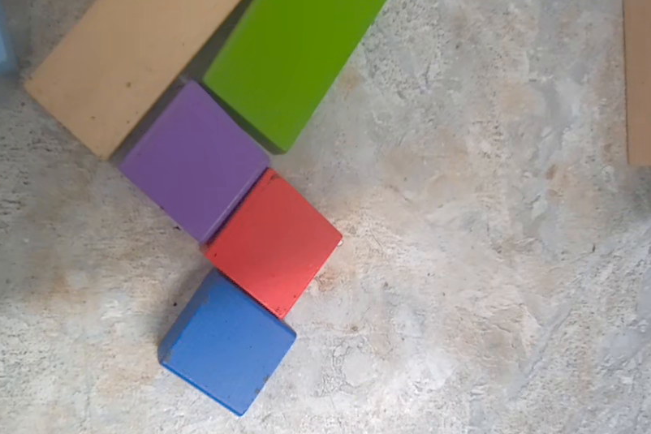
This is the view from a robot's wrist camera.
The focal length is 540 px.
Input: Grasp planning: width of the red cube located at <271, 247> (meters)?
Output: 0.029 m
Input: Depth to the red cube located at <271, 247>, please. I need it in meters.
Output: 0.157 m
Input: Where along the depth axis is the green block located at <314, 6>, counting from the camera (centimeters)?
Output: 14.9 cm
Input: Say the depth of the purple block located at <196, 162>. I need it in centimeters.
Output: 14.7 cm
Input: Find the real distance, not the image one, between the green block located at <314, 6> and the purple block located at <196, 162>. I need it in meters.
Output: 0.052 m
